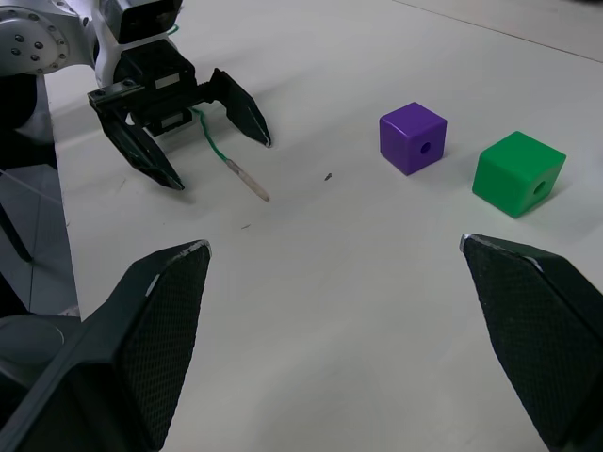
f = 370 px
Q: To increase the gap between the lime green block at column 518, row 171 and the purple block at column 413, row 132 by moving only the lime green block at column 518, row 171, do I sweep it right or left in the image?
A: right
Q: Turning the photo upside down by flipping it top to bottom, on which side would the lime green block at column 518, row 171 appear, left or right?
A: right
